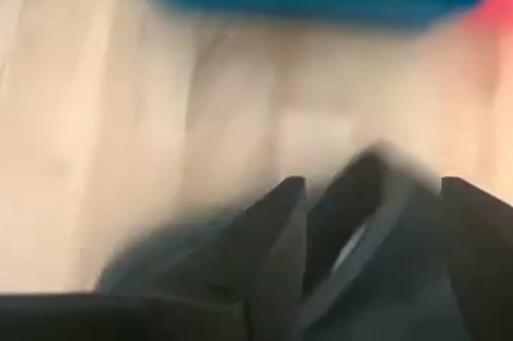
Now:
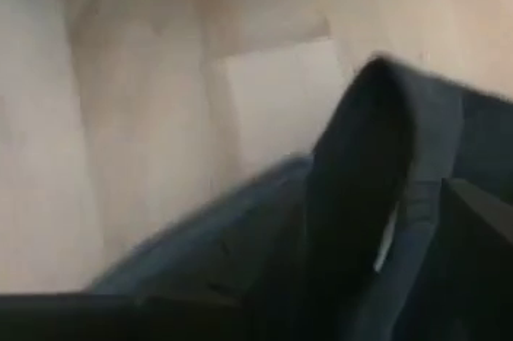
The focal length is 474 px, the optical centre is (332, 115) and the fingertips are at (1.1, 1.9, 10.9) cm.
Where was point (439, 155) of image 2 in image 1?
[391, 211]
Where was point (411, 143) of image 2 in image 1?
[382, 201]
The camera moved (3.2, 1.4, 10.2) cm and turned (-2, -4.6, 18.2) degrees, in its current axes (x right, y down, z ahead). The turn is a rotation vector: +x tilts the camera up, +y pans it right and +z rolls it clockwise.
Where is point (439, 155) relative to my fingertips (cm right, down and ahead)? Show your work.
In image 1: (391, 211)
Lens distortion: small, but the point shifts too little to triangulate reliably
Depth ~ 14.5 cm
Right of the camera = (x - centre x) * depth / focal length = (439 - 332) * 14.5 / 474 = 3.3 cm
Down from the camera = (y - centre y) * depth / focal length = (155 - 115) * 14.5 / 474 = 1.2 cm
Offset = (right, down, depth) - fingertips = (3.3, 1.2, 14.5) - (1.1, 1.9, 10.9) = (2.2, -0.7, 3.6) cm
Would closing now pinch that exact spot? no
